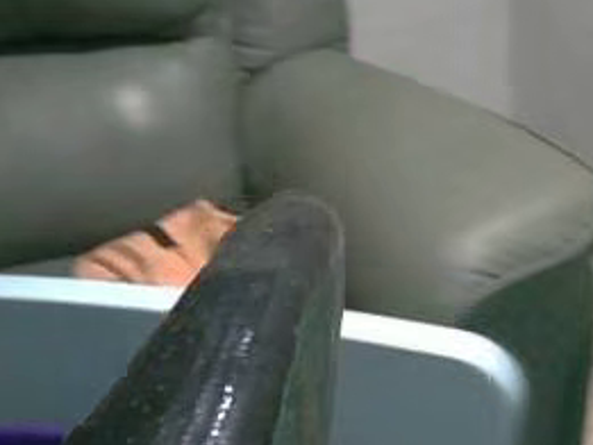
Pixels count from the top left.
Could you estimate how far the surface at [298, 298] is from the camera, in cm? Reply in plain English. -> About 7.5cm from the camera.
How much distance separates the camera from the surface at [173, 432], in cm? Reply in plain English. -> Its depth is about 6.3cm.
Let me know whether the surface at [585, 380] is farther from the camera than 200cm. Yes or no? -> No.
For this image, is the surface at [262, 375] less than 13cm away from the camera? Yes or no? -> Yes.
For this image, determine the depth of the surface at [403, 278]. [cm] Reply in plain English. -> I'd say 80.6cm.
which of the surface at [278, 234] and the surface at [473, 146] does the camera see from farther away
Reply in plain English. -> The surface at [473, 146] is deeper.
